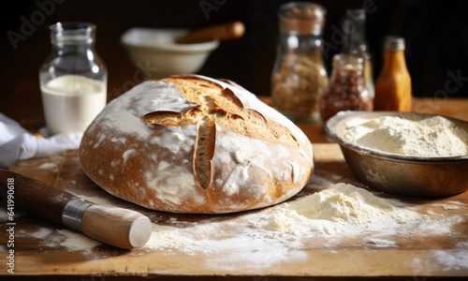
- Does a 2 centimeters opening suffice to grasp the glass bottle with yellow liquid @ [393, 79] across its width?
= No.
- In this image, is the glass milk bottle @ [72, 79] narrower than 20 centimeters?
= Yes.
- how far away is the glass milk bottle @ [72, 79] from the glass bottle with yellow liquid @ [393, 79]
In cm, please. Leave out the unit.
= 44.1
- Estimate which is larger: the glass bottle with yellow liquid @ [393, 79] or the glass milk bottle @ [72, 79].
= glass milk bottle
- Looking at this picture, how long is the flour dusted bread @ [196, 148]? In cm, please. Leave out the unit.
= 25.1
